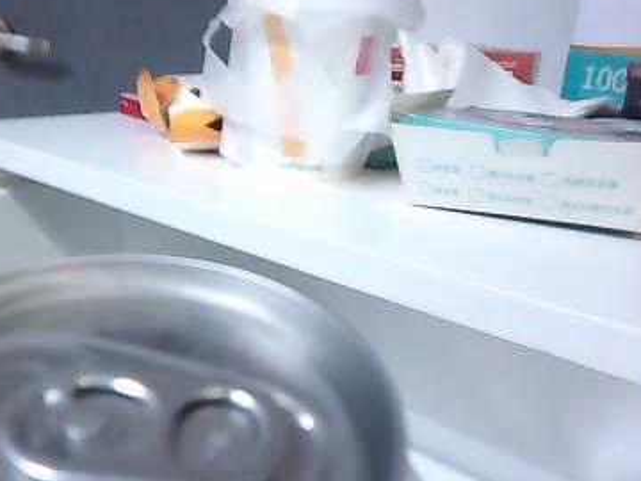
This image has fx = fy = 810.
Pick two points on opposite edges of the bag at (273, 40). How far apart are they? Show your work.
Real size ≈ 10.7 cm
Edge pixels: (205, 36), (390, 49)
Size in the image = √((390 − 205)² + (49 − 36)²) = 185 px
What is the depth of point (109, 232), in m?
0.64
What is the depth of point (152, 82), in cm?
52.6
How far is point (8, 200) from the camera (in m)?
0.57
